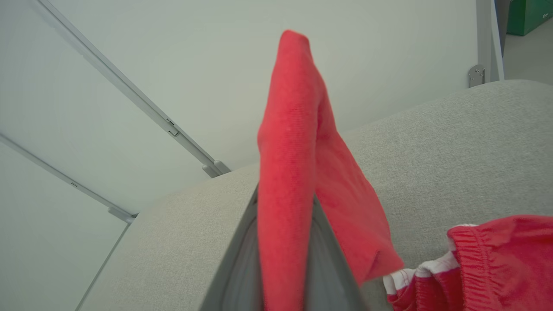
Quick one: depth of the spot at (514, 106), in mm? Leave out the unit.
237

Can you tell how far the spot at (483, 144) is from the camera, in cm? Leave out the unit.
22.5

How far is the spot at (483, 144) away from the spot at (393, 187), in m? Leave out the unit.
0.104

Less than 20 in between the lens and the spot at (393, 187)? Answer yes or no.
Yes

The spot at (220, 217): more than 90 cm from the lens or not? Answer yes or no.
No

